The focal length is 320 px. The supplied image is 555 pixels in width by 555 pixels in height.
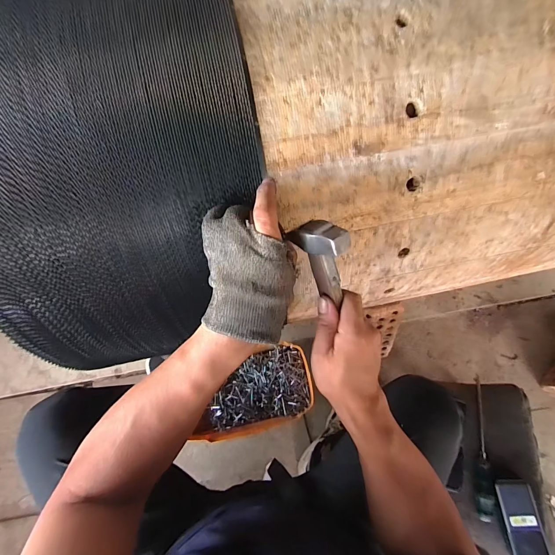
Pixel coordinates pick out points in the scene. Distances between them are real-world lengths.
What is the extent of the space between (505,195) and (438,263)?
0.119 m

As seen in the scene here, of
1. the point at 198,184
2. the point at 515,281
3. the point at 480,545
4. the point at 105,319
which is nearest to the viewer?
the point at 198,184

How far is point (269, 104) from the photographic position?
33.7 centimetres

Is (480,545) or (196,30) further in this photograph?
(480,545)

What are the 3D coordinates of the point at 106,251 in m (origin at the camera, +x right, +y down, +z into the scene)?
(-0.191, -0.029, 0.358)

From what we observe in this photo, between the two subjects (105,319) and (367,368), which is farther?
(105,319)

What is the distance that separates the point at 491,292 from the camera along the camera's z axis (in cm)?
97.5

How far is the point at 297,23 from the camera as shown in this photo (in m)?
0.337

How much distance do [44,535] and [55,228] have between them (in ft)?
0.926

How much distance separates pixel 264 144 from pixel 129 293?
0.240m

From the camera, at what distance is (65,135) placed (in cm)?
31.5

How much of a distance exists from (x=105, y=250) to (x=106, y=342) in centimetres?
16.8

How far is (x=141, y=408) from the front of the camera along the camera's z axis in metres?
0.312

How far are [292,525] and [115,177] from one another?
43.0cm

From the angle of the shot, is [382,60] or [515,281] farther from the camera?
[515,281]

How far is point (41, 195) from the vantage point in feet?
1.066

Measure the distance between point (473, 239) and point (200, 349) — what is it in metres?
0.397

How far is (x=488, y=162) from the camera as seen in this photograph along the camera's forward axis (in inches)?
15.29

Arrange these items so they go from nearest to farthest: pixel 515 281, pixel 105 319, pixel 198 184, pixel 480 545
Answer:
1. pixel 198 184
2. pixel 105 319
3. pixel 480 545
4. pixel 515 281

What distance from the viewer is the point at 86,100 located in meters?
0.313

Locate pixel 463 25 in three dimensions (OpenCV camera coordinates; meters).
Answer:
(0.204, -0.276, 0.351)

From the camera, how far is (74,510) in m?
0.287

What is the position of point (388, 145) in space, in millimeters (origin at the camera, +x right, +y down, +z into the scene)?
(126, -149, 363)
